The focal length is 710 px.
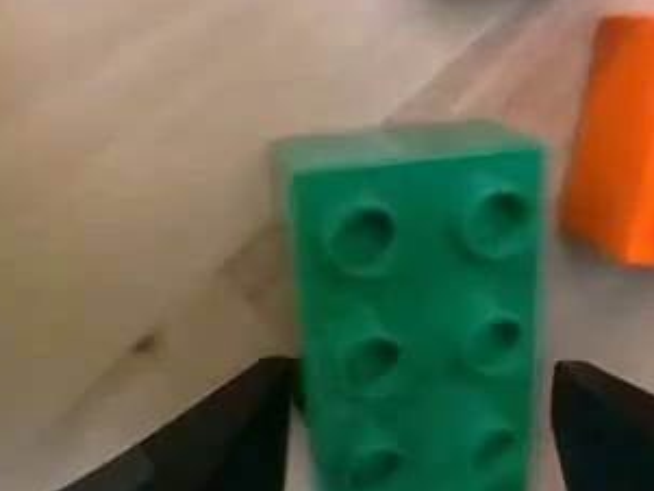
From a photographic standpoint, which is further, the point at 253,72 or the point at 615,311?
the point at 615,311

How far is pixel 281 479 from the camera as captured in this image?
9.6 cm

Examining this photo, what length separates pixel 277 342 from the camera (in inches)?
4.20

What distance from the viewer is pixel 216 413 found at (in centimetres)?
8.2

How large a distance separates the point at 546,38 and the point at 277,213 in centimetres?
4.5

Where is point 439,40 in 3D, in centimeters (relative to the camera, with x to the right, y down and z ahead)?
(1.5, -2.8, 9.6)

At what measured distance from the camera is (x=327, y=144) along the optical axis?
92 mm

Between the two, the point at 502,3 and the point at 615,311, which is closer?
the point at 502,3

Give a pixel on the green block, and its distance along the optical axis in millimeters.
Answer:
(426,361), 92 millimeters

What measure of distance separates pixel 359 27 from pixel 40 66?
0.133 feet

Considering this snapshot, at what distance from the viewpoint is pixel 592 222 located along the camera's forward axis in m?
0.100

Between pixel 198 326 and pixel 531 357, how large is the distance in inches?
1.87

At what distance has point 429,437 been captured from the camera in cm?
9.6

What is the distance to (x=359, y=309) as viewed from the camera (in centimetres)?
8.8

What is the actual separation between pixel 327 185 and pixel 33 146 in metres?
0.039

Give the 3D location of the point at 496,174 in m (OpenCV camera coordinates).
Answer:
(0.020, -0.008, 0.085)

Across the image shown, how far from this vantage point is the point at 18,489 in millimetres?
107
